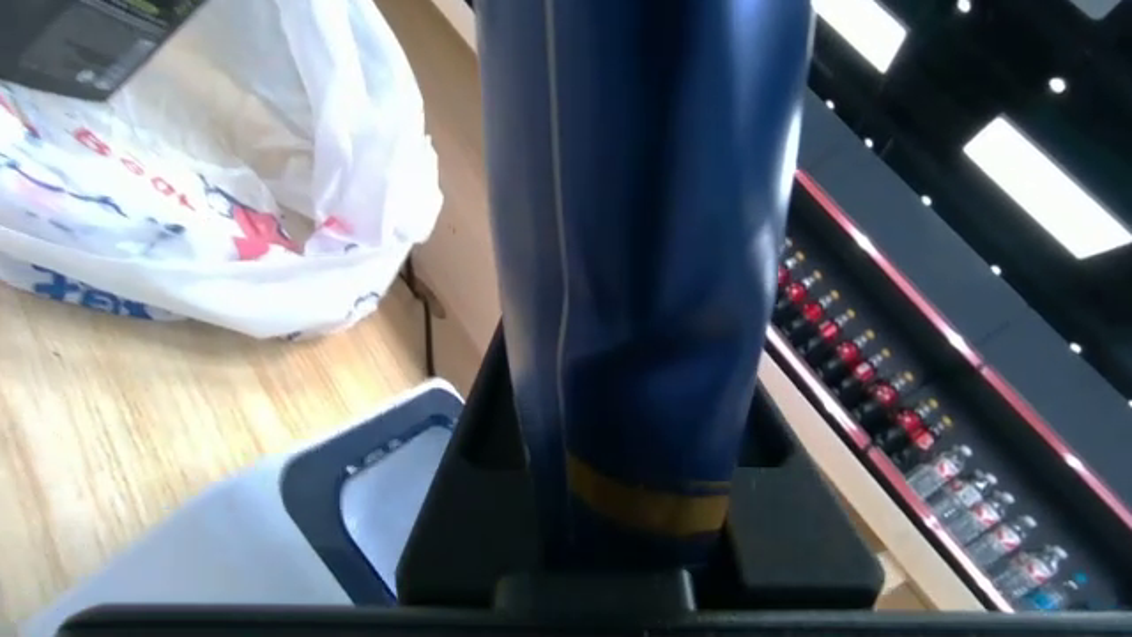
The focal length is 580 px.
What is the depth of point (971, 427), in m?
1.730
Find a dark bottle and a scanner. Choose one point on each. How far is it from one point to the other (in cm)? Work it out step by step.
Dark bottle: pixel (851, 388), depth ≈ 177.3 cm
Scanner: pixel (595, 503), depth ≈ 6.2 cm
Offset across the image ≈ 88.8 cm
Depth offset = 177.3 - 6.2 = 171.1 cm
Distance = √(offset across the image² + depth offset²) = √(88.8² + 171.1²) = 192.8 cm
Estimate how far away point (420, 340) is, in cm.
40.7
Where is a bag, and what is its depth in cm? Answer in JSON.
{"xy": [221, 197], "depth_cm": 30.6}
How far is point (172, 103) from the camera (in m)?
0.318
